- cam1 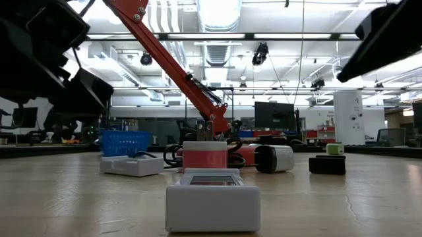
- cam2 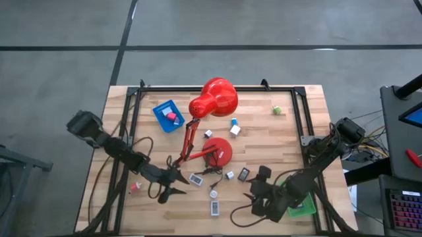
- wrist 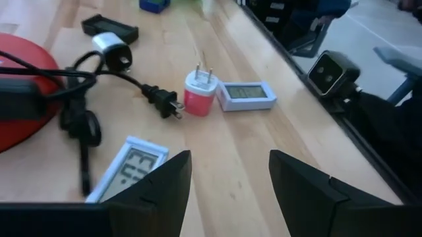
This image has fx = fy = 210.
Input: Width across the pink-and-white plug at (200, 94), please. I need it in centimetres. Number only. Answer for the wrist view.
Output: 2.9
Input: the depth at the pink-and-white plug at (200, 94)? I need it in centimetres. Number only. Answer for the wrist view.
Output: 19.7
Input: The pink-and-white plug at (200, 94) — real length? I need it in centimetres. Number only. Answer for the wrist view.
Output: 4.3
